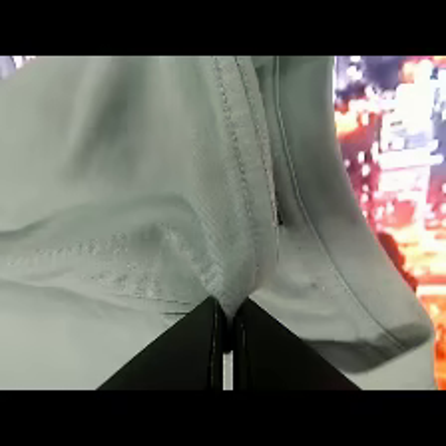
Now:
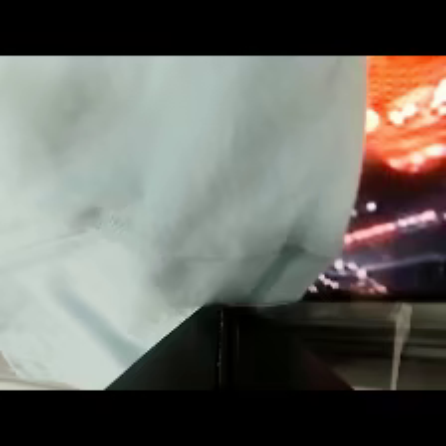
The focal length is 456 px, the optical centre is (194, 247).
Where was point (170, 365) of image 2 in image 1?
on the gripper
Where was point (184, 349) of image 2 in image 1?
on the gripper
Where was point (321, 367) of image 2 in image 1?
on the gripper
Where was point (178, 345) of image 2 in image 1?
on the gripper
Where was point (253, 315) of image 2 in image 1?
on the gripper
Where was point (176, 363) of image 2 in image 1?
on the gripper
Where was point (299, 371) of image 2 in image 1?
on the gripper
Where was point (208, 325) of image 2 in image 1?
on the gripper
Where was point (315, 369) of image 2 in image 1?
on the gripper
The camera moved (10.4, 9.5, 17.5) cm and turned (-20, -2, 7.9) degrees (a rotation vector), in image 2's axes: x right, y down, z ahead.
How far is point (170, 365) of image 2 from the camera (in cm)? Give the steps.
In image 1: it moves with the camera, so can't triangulate
Depth: about 11.3 cm
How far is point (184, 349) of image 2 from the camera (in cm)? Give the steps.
In image 1: it moves with the camera, so can't triangulate
Depth: about 12.2 cm
